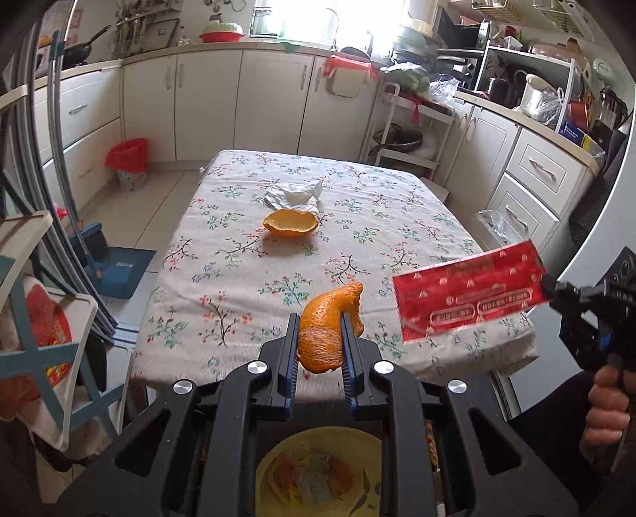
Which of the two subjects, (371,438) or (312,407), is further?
(371,438)

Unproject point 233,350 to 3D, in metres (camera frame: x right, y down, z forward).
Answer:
(-0.068, 0.076, 0.184)

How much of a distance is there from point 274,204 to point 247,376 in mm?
317

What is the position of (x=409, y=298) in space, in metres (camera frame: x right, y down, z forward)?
(0.077, 0.033, 0.192)

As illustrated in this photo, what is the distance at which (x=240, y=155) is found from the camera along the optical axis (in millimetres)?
483

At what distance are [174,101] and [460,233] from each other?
4.763 feet

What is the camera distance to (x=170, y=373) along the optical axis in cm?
15.2

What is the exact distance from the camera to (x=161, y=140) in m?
1.112

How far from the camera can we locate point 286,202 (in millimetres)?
371

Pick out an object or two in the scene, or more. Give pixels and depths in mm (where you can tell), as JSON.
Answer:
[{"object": "yellow bin", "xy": [357, 442], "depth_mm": 297}, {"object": "table", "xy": [397, 190], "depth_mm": 498}, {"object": "blue dustpan", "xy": [119, 271], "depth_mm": 608}, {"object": "cluttered counter", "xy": [536, 111]}, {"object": "red wrapper", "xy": [468, 296], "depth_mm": 167}, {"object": "red bag", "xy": [128, 163], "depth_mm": 950}]

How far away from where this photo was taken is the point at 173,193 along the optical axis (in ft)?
3.626

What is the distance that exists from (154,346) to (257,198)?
0.895ft

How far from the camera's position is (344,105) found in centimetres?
114.0

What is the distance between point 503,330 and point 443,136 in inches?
47.78

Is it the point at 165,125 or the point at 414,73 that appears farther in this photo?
the point at 165,125

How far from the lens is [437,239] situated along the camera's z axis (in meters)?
0.384

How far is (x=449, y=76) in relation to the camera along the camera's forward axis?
0.861 meters

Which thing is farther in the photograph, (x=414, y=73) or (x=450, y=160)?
(x=450, y=160)
